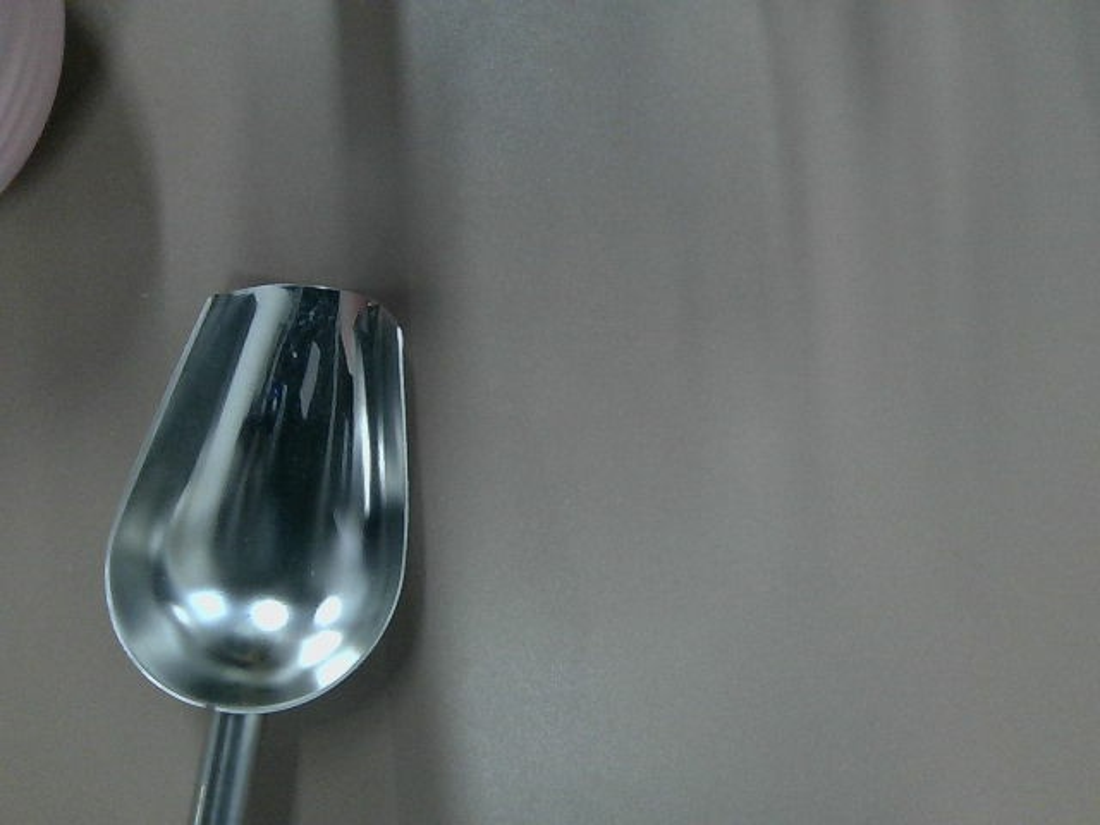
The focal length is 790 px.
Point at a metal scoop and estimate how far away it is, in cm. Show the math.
Pixel: (258, 545)
Endpoints: (256, 287), (256, 739)
Apparent size = 739 - 287 = 452 px
Physical size ≈ 15.3 cm
Depth = focal length · physical size / apparent size = 790 · 15.3 / 452 = 26.7 cm
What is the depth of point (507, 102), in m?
0.298
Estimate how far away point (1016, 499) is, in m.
0.308
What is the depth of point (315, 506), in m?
0.272
